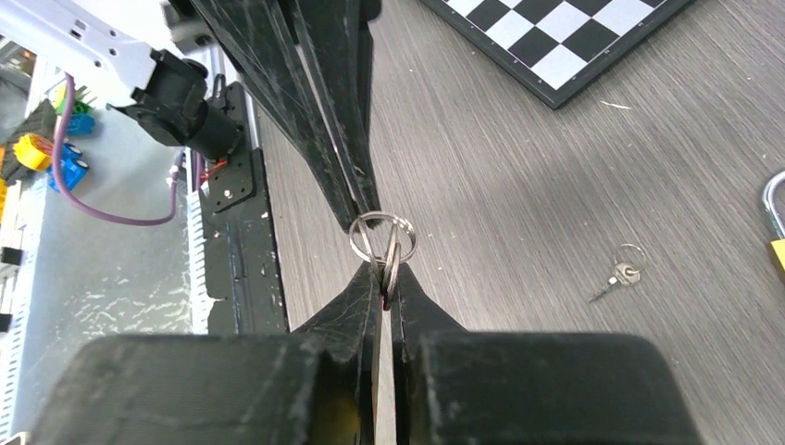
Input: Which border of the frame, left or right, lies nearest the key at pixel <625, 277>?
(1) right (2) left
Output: 1
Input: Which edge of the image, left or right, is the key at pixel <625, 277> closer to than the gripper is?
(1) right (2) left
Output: 1
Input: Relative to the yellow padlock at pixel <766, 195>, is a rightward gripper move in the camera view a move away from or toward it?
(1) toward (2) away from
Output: 1
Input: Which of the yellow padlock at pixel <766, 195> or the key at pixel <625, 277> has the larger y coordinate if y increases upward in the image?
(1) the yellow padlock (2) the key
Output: 1
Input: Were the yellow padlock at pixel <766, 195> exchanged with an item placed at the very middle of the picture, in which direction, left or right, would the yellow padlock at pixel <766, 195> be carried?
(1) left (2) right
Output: 1
